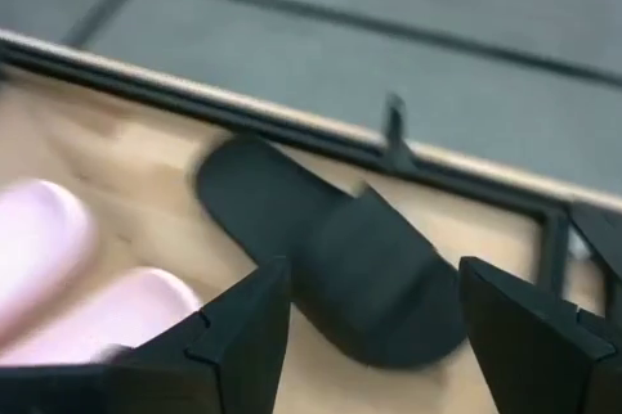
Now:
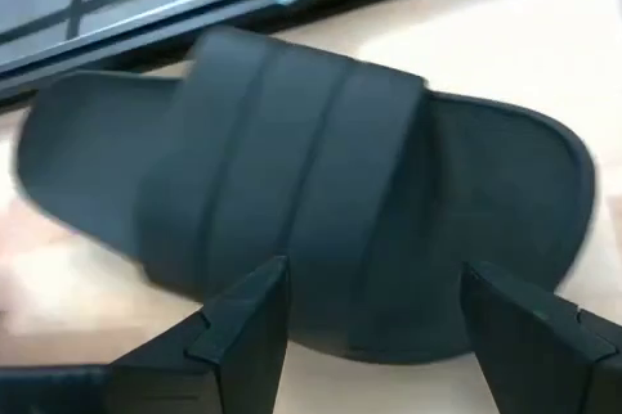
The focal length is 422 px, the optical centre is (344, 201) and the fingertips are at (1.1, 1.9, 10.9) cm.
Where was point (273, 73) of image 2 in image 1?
[382, 220]
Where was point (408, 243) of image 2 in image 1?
[403, 315]
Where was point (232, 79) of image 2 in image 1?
[368, 215]
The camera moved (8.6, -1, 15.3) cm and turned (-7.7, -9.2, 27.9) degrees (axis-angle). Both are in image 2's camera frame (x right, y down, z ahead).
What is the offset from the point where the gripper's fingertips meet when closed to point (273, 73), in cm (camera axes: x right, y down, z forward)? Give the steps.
Match in image 1: (382, 220)
Lens distortion: small
Without the rotation = (382, 220) rotated by (7.7, 9.2, -27.9) degrees = (441, 128)
Disparity in x = 441 - 273 = 168 px
Pixels from centre = 441 - 344 = 97 px
Depth = (focal length * move right - pixels from centre * move ahead) / disparity = (422 * 8.6 - 97 * 15.3) / 168 = (3629.2 - 1484.1) / 168 = 2145.1 / 168 = 12.8 cm
Right of the camera = (x - centre x) * depth / focal length = (273 - 344) * 12.8 / 422 = -2.2 cm
Down from the camera = (y - centre y) * depth / focal length = (73 - 201) * 12.8 / 422 = -3.9 cm
Offset = (right, down, depth) - fingertips = (-2.2, -3.9, 12.8) - (1.1, 1.9, 10.9) = (-3.3, -5.8, 1.9) cm
Between the fingers? no
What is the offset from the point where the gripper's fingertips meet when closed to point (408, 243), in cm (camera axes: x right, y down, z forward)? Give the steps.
Match in image 1: (403, 315)
Lens distortion: small
Without the rotation = (403, 315) rotated by (7.7, 9.2, -27.9) degrees = (504, 204)
Disparity in x = 504 - 408 = 96 px
Pixels from centre = 504 - 344 = 160 px
Depth = (focal length * move right - pixels from centre * move ahead) / disparity = (422 * 8.6 - 160 * 15.3) / 96 = (3629.2 - 2448) / 96 = 1181.2 / 96 = 12.3 cm
Right of the camera = (x - centre x) * depth / focal length = (408 - 344) * 12.3 / 422 = 1.9 cm
Down from the camera = (y - centre y) * depth / focal length = (243 - 201) * 12.3 / 422 = 1.2 cm
Offset = (right, down, depth) - fingertips = (1.9, 1.2, 12.3) - (1.1, 1.9, 10.9) = (0.8, -0.7, 1.4) cm
Between the fingers? no
